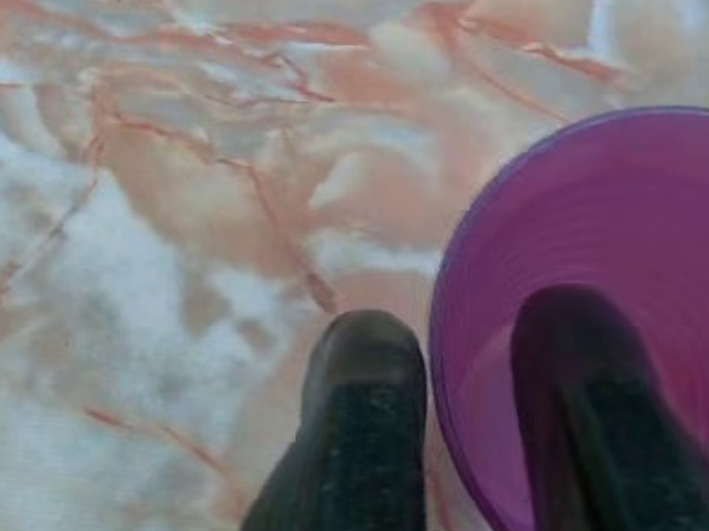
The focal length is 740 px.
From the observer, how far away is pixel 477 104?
0.23m

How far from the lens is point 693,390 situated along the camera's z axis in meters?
0.15

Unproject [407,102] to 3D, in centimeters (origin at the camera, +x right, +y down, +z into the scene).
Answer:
(1.6, -5.0, 22.9)

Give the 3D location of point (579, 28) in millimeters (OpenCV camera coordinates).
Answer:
(76, -80, 245)

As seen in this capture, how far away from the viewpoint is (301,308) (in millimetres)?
196

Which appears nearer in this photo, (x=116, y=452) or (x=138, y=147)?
(x=116, y=452)

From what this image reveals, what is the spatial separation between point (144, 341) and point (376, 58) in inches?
4.50

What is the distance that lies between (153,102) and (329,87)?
5.3 centimetres

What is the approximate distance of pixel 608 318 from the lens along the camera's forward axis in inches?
3.54

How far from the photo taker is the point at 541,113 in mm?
227

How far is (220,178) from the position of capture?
215 mm

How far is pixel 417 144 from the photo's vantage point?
22.1 centimetres

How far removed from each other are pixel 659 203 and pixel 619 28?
143mm

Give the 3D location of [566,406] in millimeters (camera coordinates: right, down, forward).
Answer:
(22, 14, 73)

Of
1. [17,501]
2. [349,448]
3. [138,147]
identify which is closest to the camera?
[349,448]

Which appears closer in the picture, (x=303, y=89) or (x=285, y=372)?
(x=285, y=372)

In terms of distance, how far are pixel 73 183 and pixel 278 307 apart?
70mm

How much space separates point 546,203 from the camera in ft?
0.40

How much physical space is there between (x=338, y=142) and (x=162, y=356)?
0.08 metres

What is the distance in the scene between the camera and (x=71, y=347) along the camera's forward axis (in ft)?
0.63

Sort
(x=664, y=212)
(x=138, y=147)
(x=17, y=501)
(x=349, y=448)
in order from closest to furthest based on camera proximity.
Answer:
(x=349, y=448), (x=664, y=212), (x=17, y=501), (x=138, y=147)

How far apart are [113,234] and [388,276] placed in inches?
3.00

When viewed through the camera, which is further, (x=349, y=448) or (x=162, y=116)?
(x=162, y=116)
